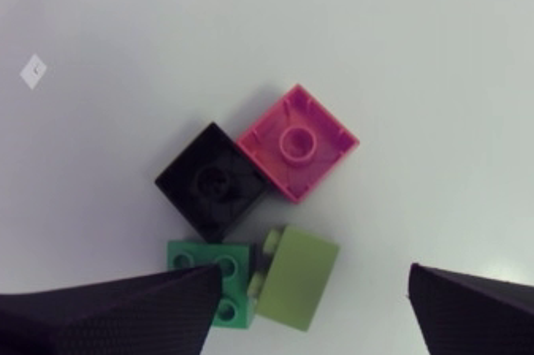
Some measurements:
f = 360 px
Input: need width of the lime green two-stud brick located at <293, 282>
Give it in cm.
Output: Looks like 1.9 centimeters.
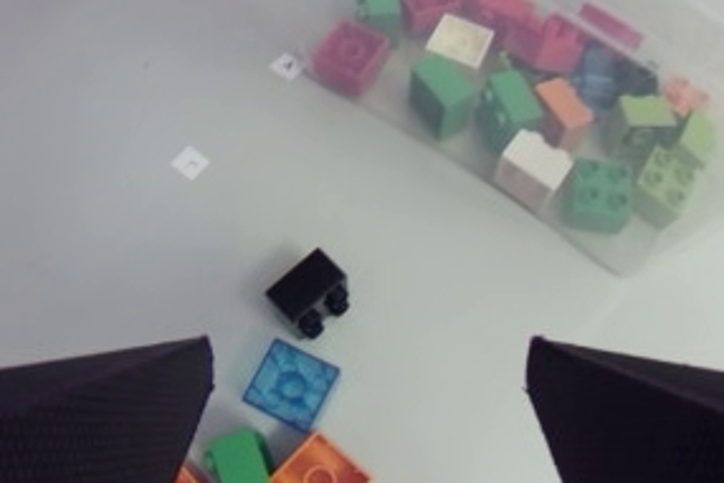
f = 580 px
Input: need width of the blue brick located at <289, 388>
Give it in cm.
Output: Looks like 3.0 centimeters.
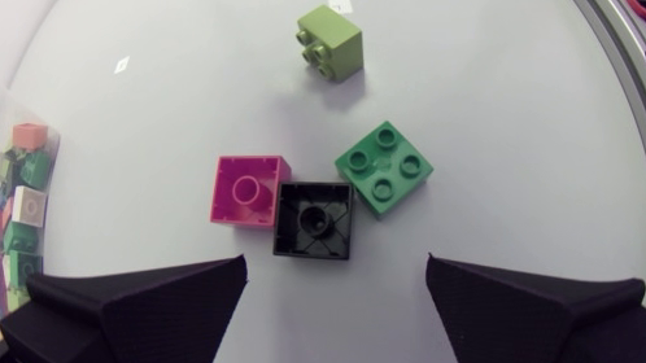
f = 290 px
Input: need width of the small green brick located at <383, 165>
Give it in cm.
Output: Looks like 3.1 centimeters.
